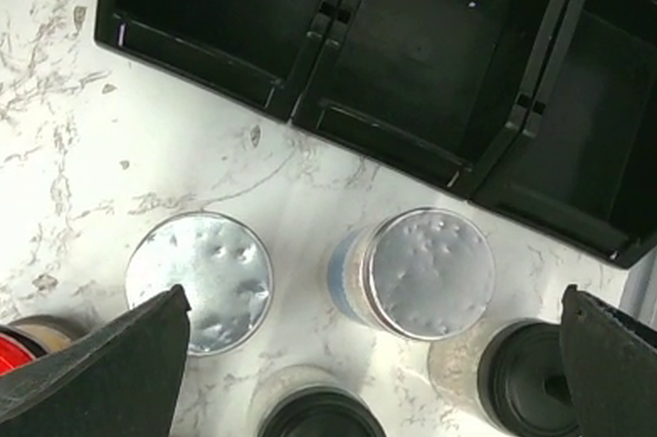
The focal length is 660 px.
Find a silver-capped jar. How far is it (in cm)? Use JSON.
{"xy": [409, 276], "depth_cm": 27.5}
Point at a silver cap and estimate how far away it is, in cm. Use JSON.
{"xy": [204, 251], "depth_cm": 25.8}
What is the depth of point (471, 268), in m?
0.282
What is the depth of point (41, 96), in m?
0.390
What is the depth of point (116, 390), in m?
0.109
